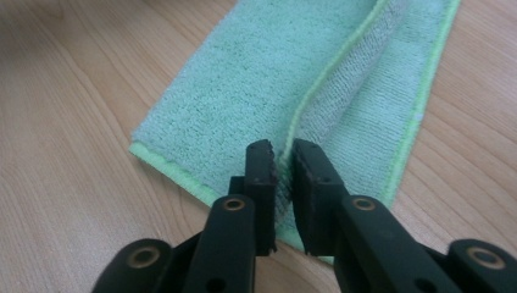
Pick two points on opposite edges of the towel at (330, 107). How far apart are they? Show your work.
Actual size ≈ 13.6 cm
Endpoints: (190, 58), (413, 137)
Apparent size = √((413 - 190)² + (137 - 58)²) = 237 px
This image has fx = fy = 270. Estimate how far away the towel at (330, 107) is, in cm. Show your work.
Distance from the camera = focal length · actual size / apparent size = 270 · 13.6 / 237 = 15.5 cm
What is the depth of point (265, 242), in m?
0.08
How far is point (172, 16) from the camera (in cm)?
19.0
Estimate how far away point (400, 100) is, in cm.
14.6
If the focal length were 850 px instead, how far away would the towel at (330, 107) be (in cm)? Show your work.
Distance from the camera = focal length · actual size / apparent size = 850 · 13.6 / 237 = 48.8 cm
